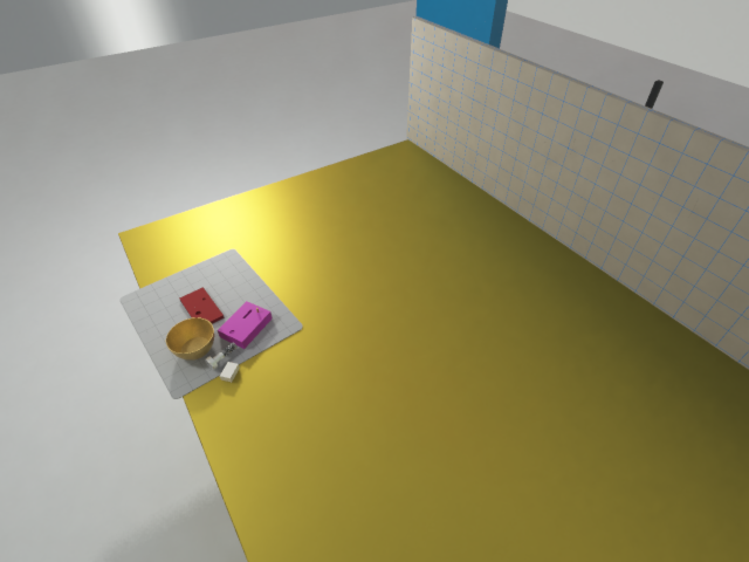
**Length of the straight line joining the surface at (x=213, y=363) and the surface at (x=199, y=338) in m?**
0.104

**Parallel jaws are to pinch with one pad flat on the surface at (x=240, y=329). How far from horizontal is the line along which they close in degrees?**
89

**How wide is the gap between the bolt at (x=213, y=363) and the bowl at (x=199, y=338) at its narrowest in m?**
0.013

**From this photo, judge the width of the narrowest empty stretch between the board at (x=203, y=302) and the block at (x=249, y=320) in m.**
0.030

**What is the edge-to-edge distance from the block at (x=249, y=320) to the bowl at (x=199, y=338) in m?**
0.010

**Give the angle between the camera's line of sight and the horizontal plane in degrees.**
44

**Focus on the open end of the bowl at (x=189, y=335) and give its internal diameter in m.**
0.098

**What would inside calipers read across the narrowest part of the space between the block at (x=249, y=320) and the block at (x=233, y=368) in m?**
0.049

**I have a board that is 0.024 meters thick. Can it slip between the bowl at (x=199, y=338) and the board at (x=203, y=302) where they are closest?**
no

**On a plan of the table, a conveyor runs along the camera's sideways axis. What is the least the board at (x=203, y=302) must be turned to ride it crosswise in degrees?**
38

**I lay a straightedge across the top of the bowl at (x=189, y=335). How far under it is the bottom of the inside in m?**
0.046

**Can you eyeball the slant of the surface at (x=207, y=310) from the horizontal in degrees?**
0

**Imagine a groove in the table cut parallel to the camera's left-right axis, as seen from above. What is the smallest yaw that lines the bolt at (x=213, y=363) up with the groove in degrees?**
51

